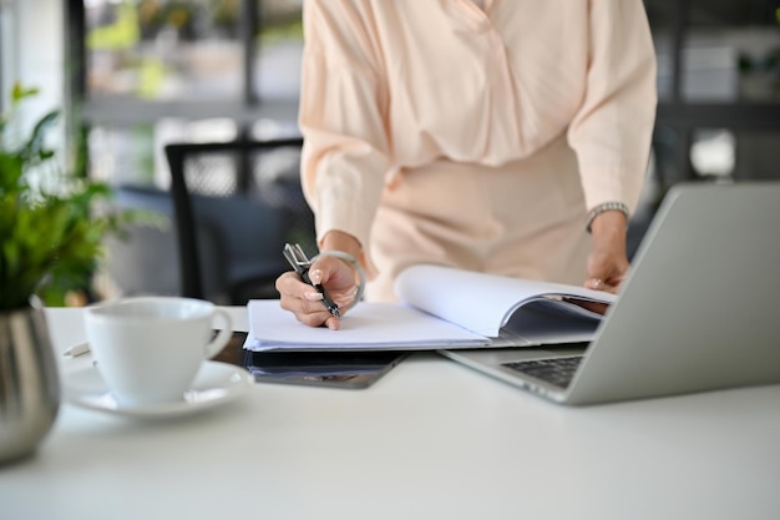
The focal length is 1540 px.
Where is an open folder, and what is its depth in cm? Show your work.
Pixel: (441, 316)
Opposite edges: (249, 328), (613, 301)
Size in the image = √((613 − 249)² + (328 − 301)²) = 365 px
True size ≈ 35.7 cm
Distance = focal length × true size ÷ size in the image = 1540 × 35.7 ÷ 365 = 150.6 cm
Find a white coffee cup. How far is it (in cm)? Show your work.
Pixel: (153, 344)
Opposite edges: (94, 356), (231, 331)
Size in the image = √((231 − 94)² + (356 − 331)²) = 139 px
True size ≈ 10.7 cm
Distance = focal length × true size ÷ size in the image = 1540 × 10.7 ÷ 139 = 118.5 cm
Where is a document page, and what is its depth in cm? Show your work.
Pixel: (354, 329)
Opposite edges: (249, 327), (486, 339)
Size in the image = √((486 − 249)² + (339 − 327)²) = 237 px
True size ≈ 22.9 cm
Distance = focal length × true size ÷ size in the image = 1540 × 22.9 ÷ 237 = 148.8 cm
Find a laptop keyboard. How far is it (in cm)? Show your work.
Pixel: (548, 369)
Opposite edges: (501, 364), (576, 369)
Size in the image = √((576 − 501)² + (369 − 364)²) = 75 px
True size ≈ 6.6 cm
Distance = focal length × true size ÷ size in the image = 1540 × 6.6 ÷ 75 = 135.5 cm
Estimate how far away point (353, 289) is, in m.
1.617
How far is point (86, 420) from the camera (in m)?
1.204
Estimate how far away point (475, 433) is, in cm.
120.9
